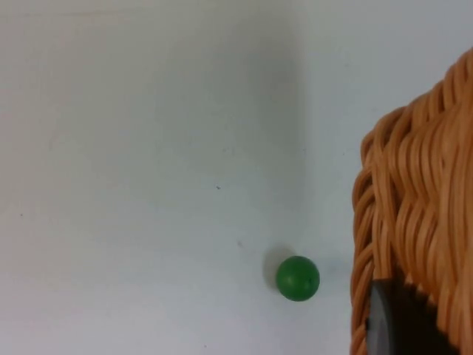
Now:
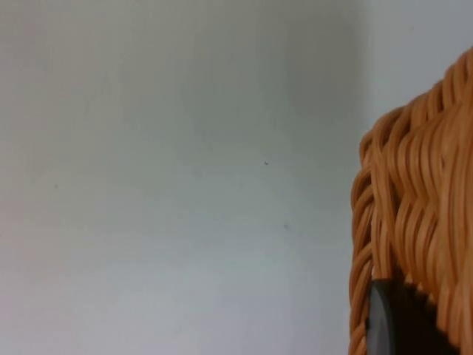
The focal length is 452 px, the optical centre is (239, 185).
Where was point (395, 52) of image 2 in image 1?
[330, 85]
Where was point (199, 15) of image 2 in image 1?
[149, 60]
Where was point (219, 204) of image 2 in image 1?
[175, 226]
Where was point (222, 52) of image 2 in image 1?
[171, 91]
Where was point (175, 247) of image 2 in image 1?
[135, 267]
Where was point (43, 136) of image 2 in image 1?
[8, 170]
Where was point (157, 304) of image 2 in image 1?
[119, 321]
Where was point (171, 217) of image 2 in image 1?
[130, 240]
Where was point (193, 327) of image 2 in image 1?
[155, 342]
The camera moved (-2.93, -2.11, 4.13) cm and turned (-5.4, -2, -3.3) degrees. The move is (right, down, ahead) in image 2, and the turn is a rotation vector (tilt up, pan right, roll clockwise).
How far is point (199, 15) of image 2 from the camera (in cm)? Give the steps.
In image 1: (149, 60)
Lens distortion: small
Corrected for the turn = (149, 60) rotated by (5.4, 2, 3.3) degrees = (171, 9)
Disparity in x = 171 - 199 = -28 px
Pixels from centre = 171 - 239 = -68 px
Depth = (focal length * move right - pixels from centre * move ahead) / disparity = (452 * (-2.93) - (-68) * 4.13) / (-28) = (-1324.36 - (-280.84)) / (-28) = -1043.52 / (-28) = 37.3 cm
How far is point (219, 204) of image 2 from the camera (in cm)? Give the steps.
In image 1: (175, 226)
Lens distortion: small
Corrected for the turn = (175, 226) rotated by (5.4, 2, 3.3) degrees = (190, 180)
Disparity in x = 190 - 219 = -29 px
Pixels from centre = 190 - 239 = -49 px
Depth = (focal length * move right - pixels from centre * move ahead) / disparity = (452 * (-2.93) - (-49) * 4.13) / (-29) = (-1324.36 - (-202.37)) / (-29) = -1121.99 / (-29) = 38.7 cm
